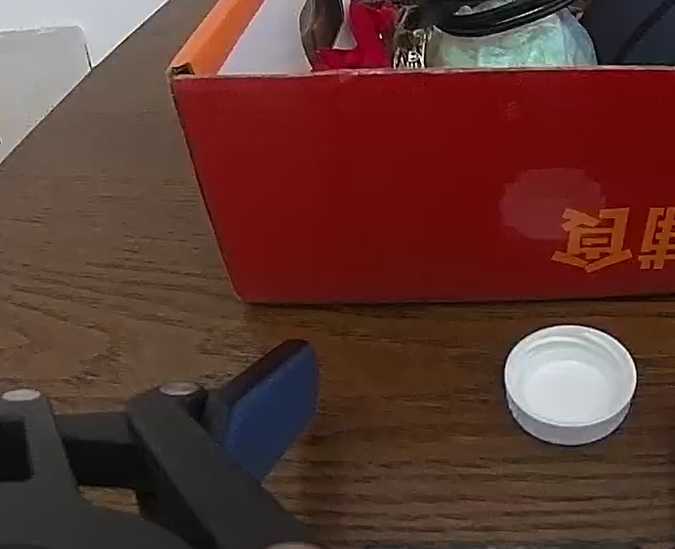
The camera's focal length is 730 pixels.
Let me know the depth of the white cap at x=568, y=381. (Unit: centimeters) 15.8 cm
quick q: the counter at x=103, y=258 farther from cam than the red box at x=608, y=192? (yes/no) yes
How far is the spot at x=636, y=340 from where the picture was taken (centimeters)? 17.2 cm
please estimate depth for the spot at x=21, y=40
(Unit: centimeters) 89.2 cm
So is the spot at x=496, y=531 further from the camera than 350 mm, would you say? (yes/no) no
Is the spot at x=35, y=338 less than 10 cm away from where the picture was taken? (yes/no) no
